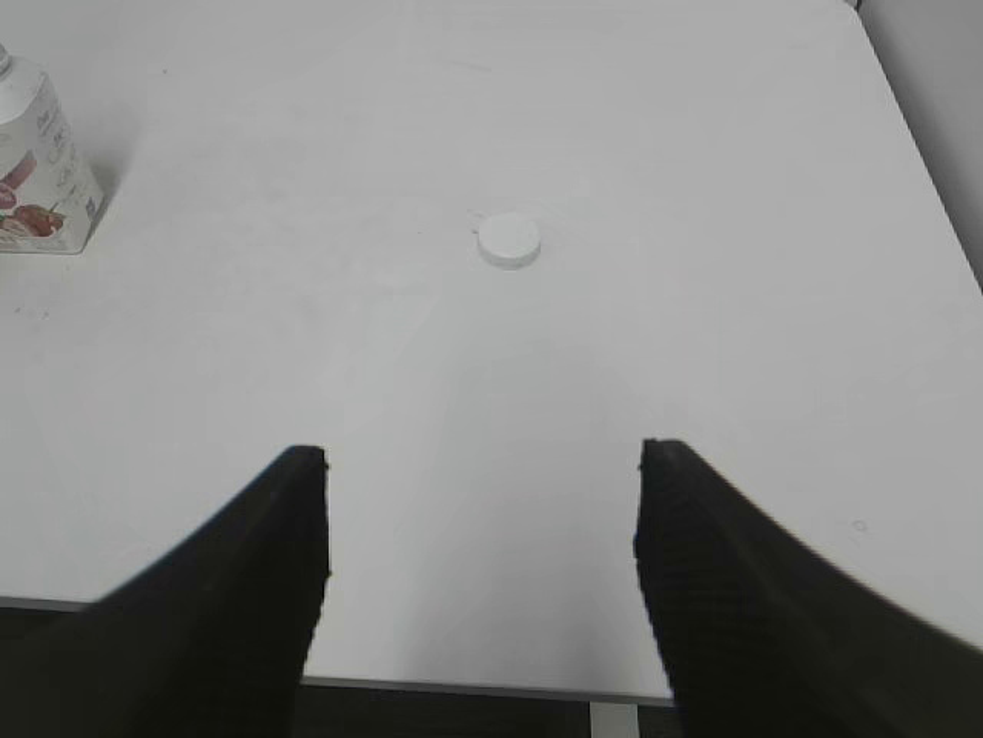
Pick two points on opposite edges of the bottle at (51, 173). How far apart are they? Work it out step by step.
Real size ≈ 9.5 cm
Opposite edges: (51, 83), (51, 252)
Apparent size = 252 - 83 = 169 px
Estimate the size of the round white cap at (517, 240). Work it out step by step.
Real size ≈ 3.7 cm
Opposite edges: (479, 240), (539, 240)
Apparent size = 539 - 479 = 60 px
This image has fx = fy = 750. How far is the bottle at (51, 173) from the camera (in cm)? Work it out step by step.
Depth = focal length * real size / apparent size = 750 * 9.5 / 169 = 42.2 cm
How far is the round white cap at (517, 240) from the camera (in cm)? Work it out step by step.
Depth = focal length * real size / apparent size = 750 * 3.7 / 60 = 46.2 cm
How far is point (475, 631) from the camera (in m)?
0.333
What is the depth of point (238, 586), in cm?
8.1
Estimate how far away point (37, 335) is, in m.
0.408
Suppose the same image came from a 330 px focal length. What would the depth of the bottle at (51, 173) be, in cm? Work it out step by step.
Depth = focal length * real size / apparent size = 330 * 9.5 / 169 = 18.6 cm
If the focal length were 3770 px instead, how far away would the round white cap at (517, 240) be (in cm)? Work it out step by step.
Depth = focal length * real size / apparent size = 3770 * 3.7 / 60 = 232.5 cm
